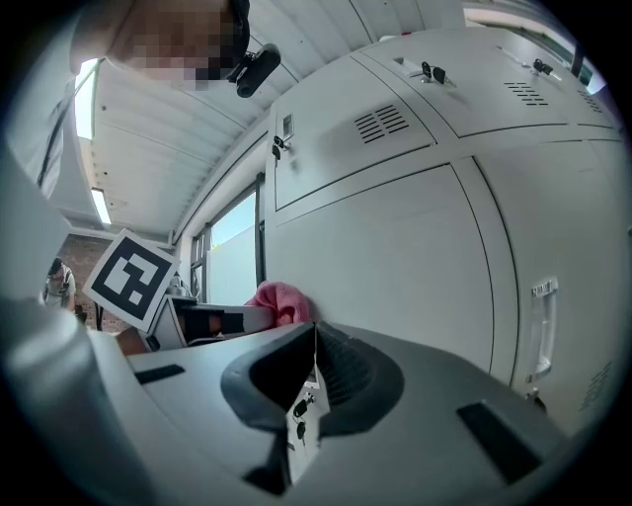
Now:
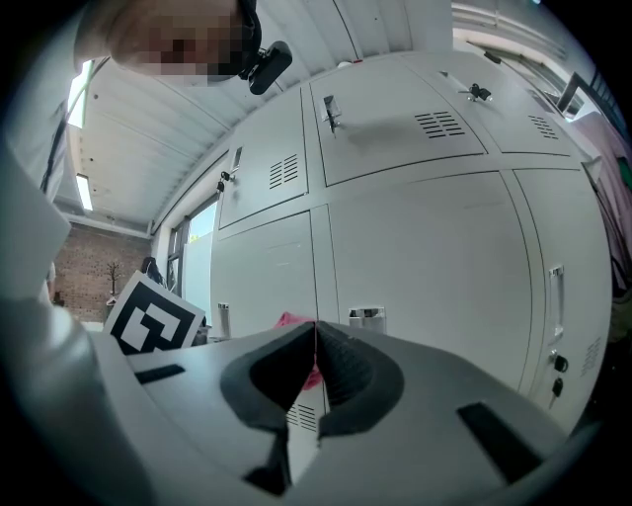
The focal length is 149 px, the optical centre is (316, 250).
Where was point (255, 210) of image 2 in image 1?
[345, 174]
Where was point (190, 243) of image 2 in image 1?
[212, 250]
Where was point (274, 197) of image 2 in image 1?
[377, 152]
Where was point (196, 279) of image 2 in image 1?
[221, 285]
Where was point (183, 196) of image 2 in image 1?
[202, 202]
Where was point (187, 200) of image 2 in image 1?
[206, 206]
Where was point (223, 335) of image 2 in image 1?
hidden
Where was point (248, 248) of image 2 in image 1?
[346, 227]
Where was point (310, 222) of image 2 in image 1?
[457, 180]
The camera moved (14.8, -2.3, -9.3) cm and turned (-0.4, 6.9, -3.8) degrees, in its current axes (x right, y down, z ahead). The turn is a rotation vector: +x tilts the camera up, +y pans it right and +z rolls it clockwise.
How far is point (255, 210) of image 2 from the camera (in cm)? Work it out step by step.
Match in image 1: (345, 174)
Lens distortion: too large to triangulate
Estimated depth ≈ 28.5 cm
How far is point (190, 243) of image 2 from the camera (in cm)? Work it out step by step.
Match in image 1: (212, 250)
Lens distortion: too large to triangulate
Estimated depth ≈ 204.0 cm
